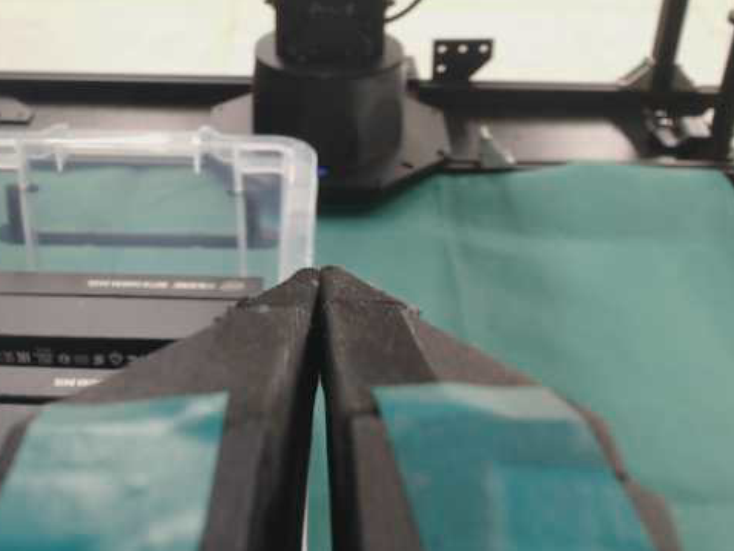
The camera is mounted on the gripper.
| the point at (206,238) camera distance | 556 millimetres |
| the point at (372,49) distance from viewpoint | 807 millimetres |
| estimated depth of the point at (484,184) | 841 millimetres |
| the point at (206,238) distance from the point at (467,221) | 296 millimetres |
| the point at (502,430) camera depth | 96 millimetres |
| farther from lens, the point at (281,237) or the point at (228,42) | The point at (228,42) |
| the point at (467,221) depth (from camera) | 796 millimetres |
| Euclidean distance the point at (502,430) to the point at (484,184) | 755 millimetres |
